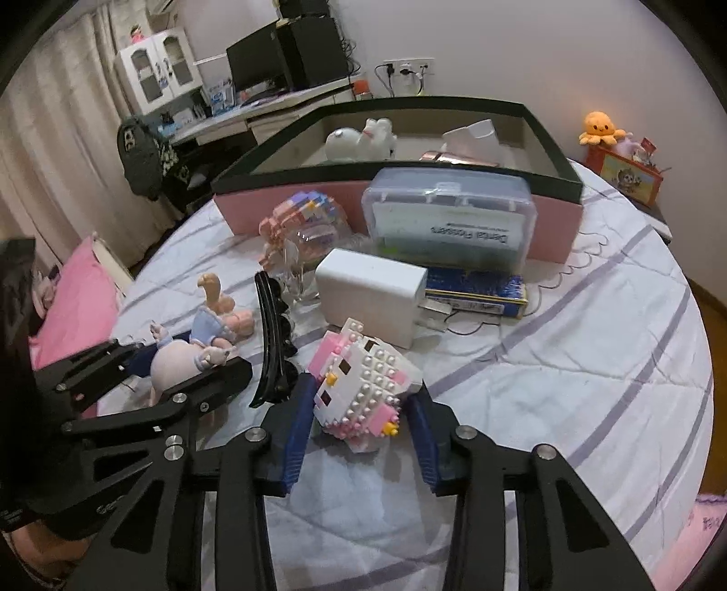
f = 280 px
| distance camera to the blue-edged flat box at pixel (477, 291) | 14 cm. |
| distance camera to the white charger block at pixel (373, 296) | 12 cm. |
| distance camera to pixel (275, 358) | 13 cm. |
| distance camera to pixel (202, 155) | 139 cm. |
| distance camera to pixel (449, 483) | 6 cm. |
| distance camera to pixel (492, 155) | 17 cm. |
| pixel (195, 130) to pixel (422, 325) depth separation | 112 cm. |
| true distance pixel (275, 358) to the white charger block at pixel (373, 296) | 6 cm. |
